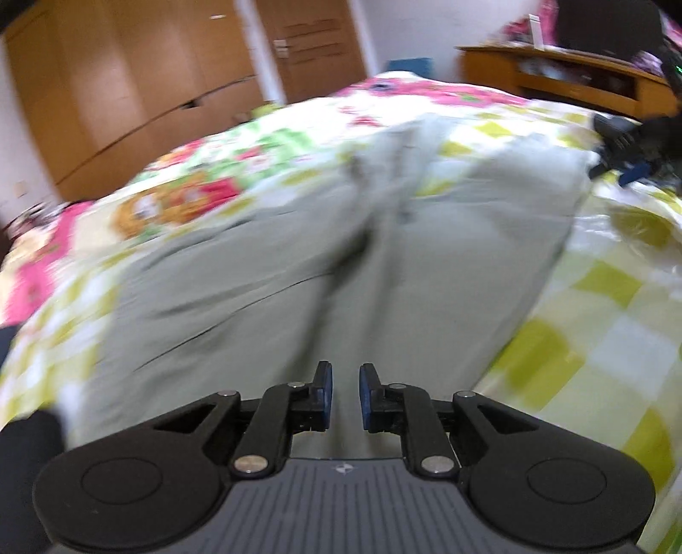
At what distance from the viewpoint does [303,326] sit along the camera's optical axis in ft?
0.758

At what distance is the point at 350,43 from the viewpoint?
2269 mm

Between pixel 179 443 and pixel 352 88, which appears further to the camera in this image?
pixel 352 88

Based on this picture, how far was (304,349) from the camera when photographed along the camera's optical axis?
0.213 metres

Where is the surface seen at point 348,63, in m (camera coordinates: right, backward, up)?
(0.043, -2.390, 2.187)

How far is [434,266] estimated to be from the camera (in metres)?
0.263

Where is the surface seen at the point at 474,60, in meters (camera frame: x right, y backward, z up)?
(0.661, -1.179, 1.201)

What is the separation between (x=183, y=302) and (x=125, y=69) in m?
2.142

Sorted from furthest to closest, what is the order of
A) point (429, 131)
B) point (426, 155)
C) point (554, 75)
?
point (554, 75) > point (429, 131) > point (426, 155)

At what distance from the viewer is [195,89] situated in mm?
1585

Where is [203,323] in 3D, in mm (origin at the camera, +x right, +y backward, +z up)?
(-122, -257, -23)

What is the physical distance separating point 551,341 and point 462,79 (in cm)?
175.2

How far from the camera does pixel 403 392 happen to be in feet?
0.331

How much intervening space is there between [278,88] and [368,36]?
1041 mm

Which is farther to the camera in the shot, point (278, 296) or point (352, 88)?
point (352, 88)

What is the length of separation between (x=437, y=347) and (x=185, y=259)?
0.981 feet

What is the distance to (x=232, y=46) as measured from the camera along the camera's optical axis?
1.522m

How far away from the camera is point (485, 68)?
45.22 inches

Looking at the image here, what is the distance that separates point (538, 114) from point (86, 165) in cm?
240.4

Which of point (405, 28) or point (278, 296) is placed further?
point (405, 28)

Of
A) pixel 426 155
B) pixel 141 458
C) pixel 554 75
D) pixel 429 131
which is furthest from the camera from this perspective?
pixel 554 75

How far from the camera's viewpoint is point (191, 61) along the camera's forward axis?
1.455 m

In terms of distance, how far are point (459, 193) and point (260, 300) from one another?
0.835ft
